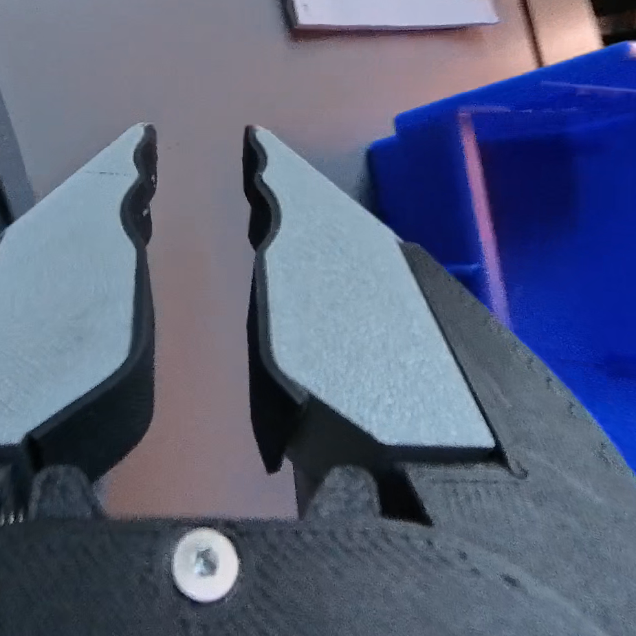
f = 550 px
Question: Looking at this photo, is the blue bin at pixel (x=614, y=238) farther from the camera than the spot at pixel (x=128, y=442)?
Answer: Yes.

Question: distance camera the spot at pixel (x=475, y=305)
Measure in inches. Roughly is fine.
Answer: 4 in from the camera.

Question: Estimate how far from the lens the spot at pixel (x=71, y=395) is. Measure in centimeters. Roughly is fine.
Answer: I'd estimate 7 cm.

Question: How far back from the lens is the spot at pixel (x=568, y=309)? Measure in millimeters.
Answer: It's 432 mm away.

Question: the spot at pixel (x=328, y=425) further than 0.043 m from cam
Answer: Yes.

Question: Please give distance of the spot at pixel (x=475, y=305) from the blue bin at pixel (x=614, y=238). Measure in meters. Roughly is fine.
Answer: The distance is about 0.41 m.

